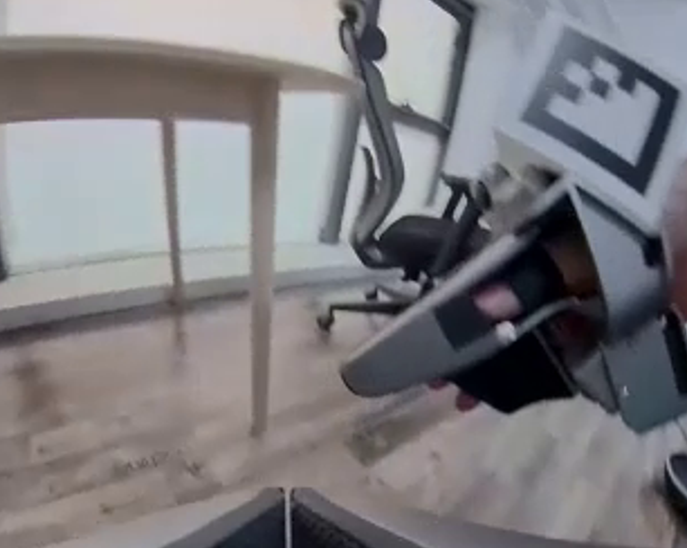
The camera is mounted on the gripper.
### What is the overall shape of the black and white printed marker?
It is square.

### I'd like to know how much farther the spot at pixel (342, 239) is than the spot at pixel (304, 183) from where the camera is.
0.282 meters

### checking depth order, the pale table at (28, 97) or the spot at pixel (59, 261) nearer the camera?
The pale table at (28, 97)

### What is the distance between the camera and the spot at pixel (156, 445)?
0.624 meters

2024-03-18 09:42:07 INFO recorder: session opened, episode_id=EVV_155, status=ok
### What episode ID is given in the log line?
The episode ID is EVV_155.

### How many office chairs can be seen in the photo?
One office chair.

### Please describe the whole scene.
A bright room with large windows has a wood-look floor, a pale table on the left and a dark office chair behind it. On the right, a hand is holding a grey device with a black and white printed marker on it. The tips of a gripper show at the bottom edge.

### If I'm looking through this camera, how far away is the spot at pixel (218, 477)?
0.601 meters

